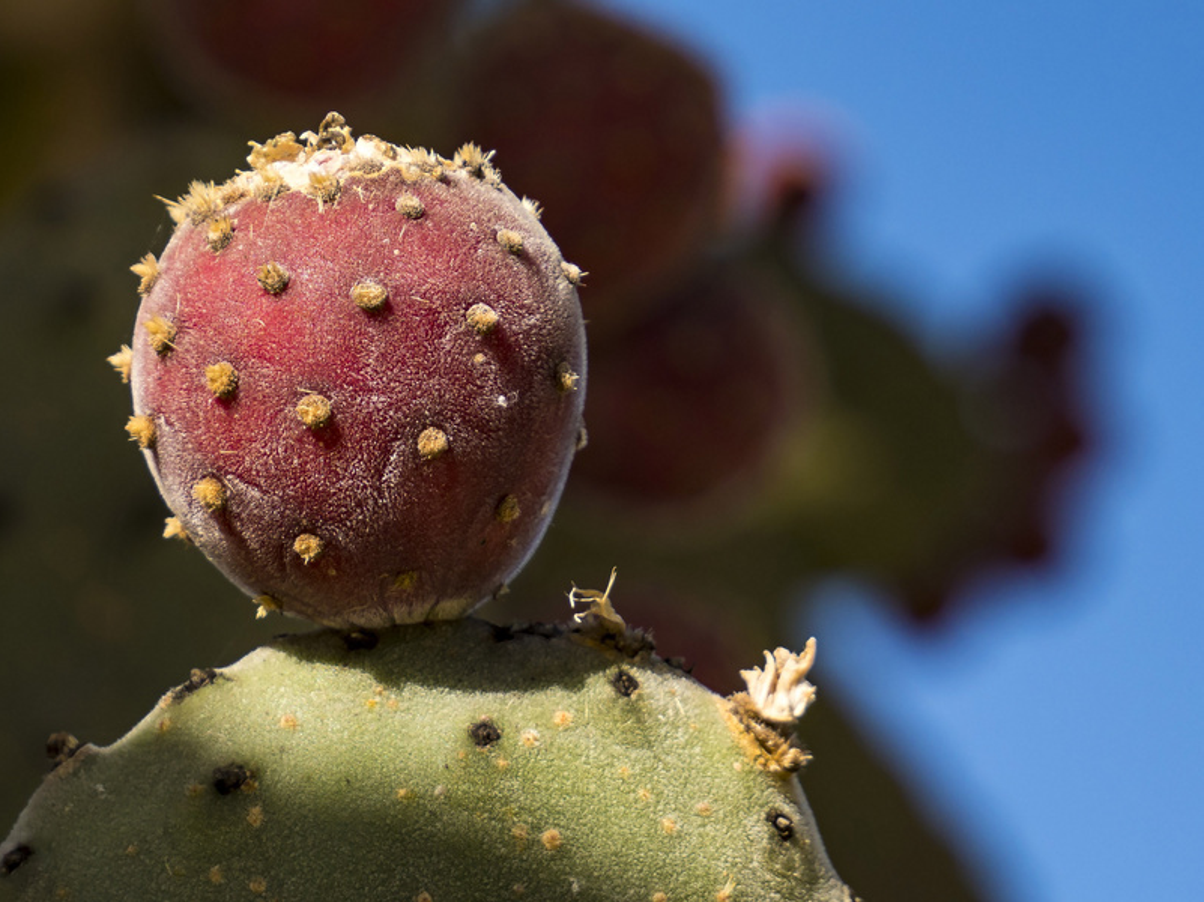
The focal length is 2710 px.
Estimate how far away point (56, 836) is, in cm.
27.2
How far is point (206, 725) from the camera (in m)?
0.275
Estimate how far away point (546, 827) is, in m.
0.269
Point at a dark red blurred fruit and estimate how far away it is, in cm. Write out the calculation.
Location: (600, 139)
Edge pixels: (519, 0), (675, 272)
Size in the image = √((675 - 519)² + (272 - 0)²) = 314 px
True size ≈ 5.3 cm
Distance = focal length · true size / size in the image = 2710 · 5.3 / 314 = 45.7 cm
